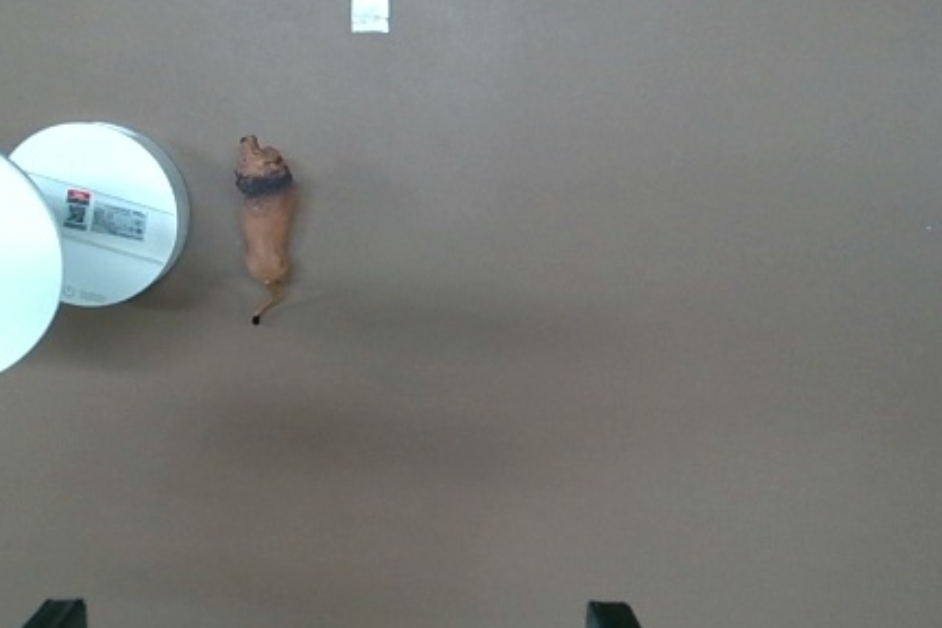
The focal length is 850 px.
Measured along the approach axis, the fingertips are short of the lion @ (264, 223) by 14 inches.
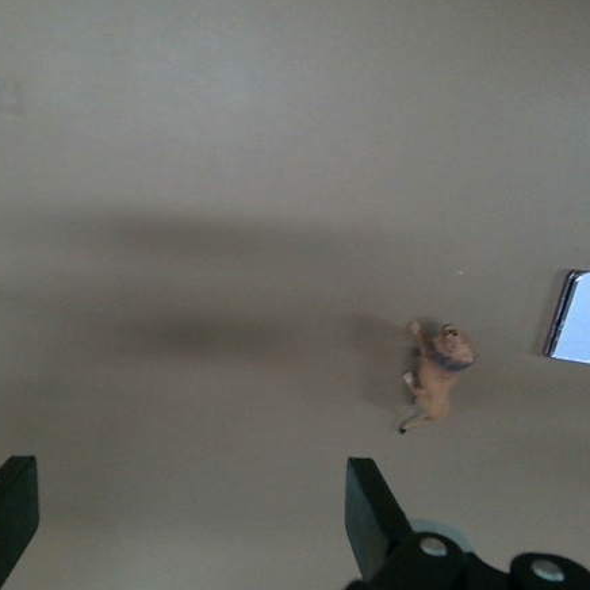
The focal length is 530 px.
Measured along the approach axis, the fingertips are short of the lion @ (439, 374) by 11 inches.
